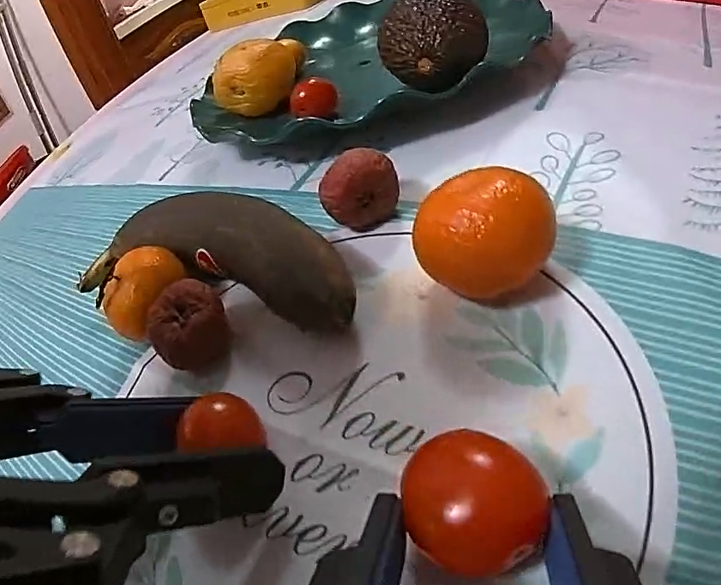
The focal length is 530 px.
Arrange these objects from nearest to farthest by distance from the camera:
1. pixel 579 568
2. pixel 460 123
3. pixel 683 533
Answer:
pixel 579 568 < pixel 683 533 < pixel 460 123

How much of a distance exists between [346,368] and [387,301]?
0.097 ft

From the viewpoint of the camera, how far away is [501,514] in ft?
0.311

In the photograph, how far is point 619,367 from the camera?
5.38 inches

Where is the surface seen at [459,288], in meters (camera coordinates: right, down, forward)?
(0.031, -0.001, 0.160)

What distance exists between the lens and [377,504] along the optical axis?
0.358ft

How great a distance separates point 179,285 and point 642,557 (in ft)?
0.558

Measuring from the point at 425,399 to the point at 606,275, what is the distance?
0.242 feet

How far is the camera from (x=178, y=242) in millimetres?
210

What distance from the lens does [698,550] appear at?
0.310 feet

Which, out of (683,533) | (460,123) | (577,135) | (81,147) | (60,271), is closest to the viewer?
(683,533)

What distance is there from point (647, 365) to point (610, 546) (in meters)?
0.056

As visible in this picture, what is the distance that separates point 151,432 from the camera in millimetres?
145

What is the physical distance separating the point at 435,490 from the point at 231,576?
73 millimetres

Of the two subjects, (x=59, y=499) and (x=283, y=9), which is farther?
(x=283, y=9)

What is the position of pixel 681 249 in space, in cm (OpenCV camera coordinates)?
(11.0, -1.8, 15.8)

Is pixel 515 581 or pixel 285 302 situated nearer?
pixel 515 581

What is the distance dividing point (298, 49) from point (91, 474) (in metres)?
0.328

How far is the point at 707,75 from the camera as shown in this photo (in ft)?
0.781

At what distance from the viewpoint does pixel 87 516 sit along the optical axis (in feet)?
0.275

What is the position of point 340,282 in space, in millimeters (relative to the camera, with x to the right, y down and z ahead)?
(-6, -3, 167)

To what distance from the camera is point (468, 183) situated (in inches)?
6.28
